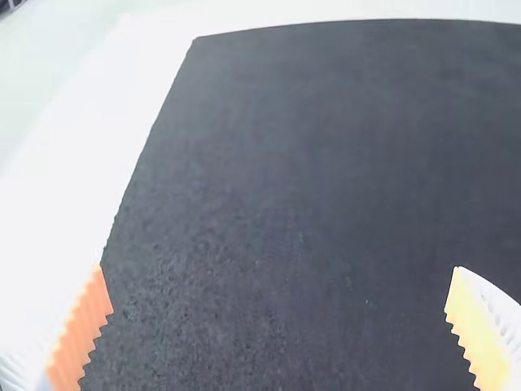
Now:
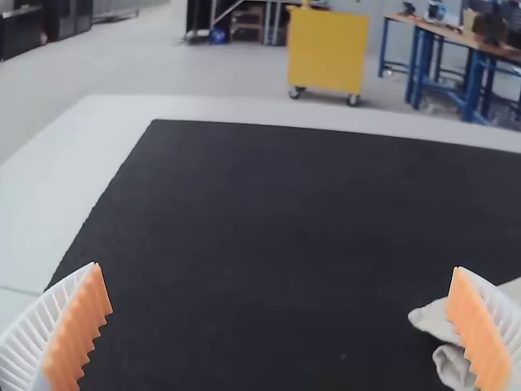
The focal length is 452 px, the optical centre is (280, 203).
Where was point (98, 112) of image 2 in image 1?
[126, 43]
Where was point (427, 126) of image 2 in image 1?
out of view
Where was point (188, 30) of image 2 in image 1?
out of view
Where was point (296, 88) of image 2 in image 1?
out of view
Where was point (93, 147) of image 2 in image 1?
[116, 103]
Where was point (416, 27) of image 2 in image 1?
out of view
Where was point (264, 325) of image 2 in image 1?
out of view
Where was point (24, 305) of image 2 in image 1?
out of view
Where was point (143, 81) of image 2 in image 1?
out of view
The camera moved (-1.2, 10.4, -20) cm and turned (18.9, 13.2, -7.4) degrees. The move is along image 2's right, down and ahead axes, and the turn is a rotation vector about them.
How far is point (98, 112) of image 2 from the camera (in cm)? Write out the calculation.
Same point in image 1: (126, 43)
Lens distortion: too large to triangulate
Estimated depth ≈ 88.8 cm
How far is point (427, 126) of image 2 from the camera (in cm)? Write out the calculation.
Same point in image 1: out of view, so can't triangulate
Estimated depth ≈ 98.6 cm
